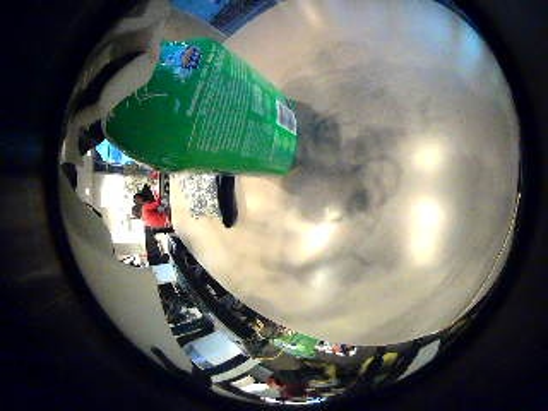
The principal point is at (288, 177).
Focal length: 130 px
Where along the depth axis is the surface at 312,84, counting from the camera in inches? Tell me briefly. That's 6.2 inches.
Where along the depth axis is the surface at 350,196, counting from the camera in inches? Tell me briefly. Roughly 4.9 inches from the viewpoint.
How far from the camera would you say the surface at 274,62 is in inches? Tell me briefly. I'd say 7.9 inches.
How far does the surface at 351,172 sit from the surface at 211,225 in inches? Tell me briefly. They're about 12.1 inches apart.
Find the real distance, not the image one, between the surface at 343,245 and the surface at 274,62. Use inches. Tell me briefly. ~12.4 inches
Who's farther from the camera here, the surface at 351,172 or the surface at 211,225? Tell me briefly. I think the surface at 211,225.
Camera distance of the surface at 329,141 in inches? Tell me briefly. Close to 5.6 inches.
